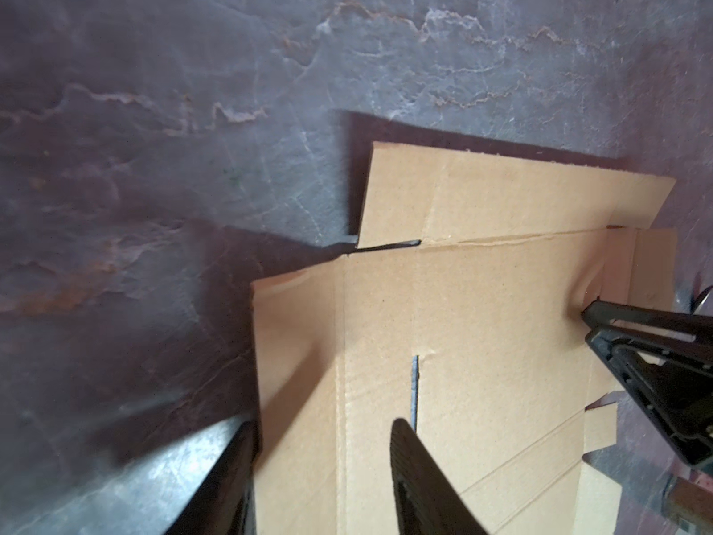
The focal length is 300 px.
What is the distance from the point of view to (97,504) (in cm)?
8.1

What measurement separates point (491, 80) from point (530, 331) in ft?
0.45

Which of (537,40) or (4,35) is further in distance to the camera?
(537,40)

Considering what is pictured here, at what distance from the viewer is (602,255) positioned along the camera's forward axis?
0.25 metres

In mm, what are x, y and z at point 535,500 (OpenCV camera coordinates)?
(129, 159, 237)

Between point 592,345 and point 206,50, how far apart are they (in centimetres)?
25.6

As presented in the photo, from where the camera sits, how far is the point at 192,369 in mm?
91

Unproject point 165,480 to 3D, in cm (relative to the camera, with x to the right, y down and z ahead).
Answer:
(-6.2, 6.4, 9.1)

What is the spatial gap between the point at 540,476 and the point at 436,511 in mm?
230

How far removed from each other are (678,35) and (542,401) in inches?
11.86

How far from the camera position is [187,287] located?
88 mm

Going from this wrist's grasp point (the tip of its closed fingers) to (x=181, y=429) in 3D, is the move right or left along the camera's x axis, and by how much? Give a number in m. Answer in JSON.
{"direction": "left", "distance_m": 0.046}

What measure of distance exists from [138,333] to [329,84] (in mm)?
98

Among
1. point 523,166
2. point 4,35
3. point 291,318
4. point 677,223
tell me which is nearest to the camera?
point 4,35

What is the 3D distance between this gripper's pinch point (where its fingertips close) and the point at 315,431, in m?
0.03

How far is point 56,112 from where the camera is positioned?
66mm

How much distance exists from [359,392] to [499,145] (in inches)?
5.30

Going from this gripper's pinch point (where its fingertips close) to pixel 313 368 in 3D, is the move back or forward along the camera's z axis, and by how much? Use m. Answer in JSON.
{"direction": "forward", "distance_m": 0.021}

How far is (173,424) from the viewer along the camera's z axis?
90 millimetres

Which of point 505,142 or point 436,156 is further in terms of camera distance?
point 505,142

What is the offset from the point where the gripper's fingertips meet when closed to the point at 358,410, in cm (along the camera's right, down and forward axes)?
(1.1, 0.7, 3.7)

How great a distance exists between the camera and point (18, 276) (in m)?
0.07

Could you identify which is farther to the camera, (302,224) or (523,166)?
(523,166)

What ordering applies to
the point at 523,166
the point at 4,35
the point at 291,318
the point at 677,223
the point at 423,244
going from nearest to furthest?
1. the point at 4,35
2. the point at 291,318
3. the point at 423,244
4. the point at 523,166
5. the point at 677,223

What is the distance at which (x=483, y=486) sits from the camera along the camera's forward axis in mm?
196

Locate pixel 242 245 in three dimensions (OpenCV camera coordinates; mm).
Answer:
(-38, -7, 96)

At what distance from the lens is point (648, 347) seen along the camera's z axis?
0.20m
